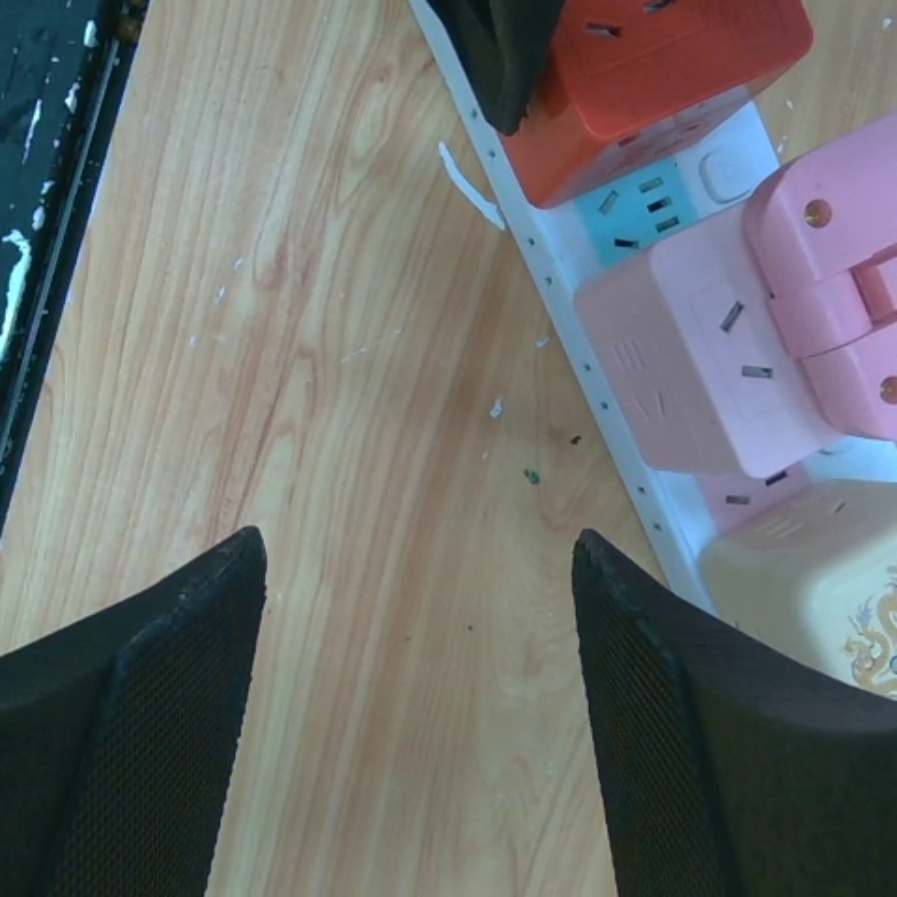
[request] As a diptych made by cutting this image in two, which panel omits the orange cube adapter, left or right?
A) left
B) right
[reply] A
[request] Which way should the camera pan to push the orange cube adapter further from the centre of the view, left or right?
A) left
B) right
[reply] A
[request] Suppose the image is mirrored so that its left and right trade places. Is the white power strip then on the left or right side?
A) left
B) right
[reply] A
